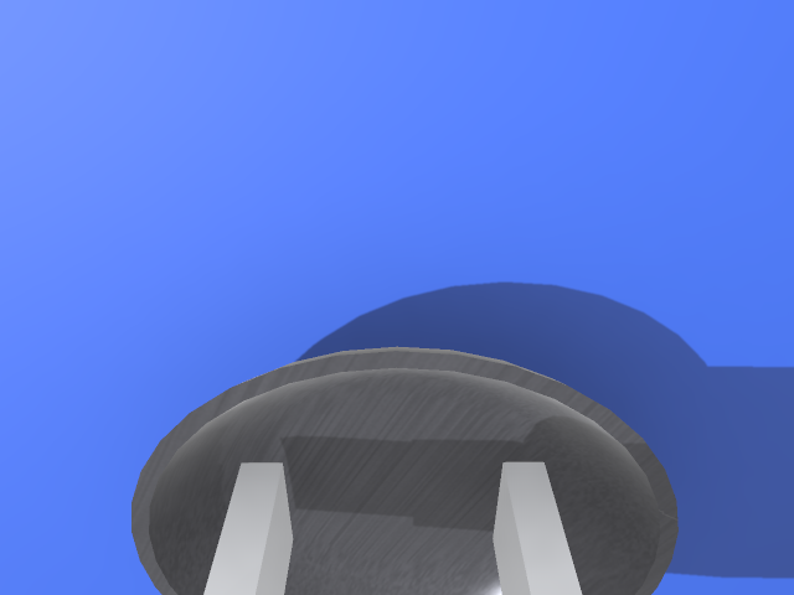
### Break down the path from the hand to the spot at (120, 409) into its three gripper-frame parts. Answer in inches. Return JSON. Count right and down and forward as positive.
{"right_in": -2.1, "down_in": -0.5, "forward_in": 0.4}

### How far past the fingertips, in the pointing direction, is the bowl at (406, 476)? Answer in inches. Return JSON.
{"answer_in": 0.2}

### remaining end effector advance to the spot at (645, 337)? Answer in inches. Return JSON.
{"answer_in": 0.3}

